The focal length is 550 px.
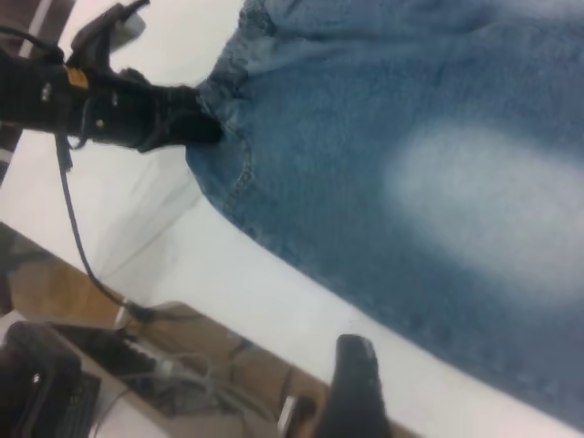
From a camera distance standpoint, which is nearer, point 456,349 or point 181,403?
point 456,349

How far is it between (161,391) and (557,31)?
1.435 m

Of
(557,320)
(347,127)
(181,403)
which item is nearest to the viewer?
(557,320)

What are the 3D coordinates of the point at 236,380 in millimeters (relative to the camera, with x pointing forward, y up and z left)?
(1546, -436, 140)

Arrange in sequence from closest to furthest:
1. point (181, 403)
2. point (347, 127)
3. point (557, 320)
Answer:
point (557, 320)
point (347, 127)
point (181, 403)

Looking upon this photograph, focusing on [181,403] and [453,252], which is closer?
[453,252]

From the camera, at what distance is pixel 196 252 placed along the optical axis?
1.817 ft

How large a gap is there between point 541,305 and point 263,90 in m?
0.325

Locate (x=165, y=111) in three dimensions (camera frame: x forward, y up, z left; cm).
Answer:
(49.0, 9.9, 10.7)

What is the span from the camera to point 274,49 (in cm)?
56.0

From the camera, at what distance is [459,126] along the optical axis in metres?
0.426

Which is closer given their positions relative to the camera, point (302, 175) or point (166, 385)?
point (302, 175)

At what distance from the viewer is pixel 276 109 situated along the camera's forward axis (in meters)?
0.534

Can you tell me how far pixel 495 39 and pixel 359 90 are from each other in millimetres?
116

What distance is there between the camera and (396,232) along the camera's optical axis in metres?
0.429

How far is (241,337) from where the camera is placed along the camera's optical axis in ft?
1.620

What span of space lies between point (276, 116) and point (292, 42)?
0.262 feet

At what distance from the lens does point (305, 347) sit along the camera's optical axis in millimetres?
449

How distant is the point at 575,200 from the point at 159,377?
1429 mm

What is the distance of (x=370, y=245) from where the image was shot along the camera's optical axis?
43.8 centimetres

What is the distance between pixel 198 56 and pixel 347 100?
0.221 meters

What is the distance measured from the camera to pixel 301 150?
1.652 ft

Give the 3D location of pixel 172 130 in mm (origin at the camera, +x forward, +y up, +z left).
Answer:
(500, 84, 103)
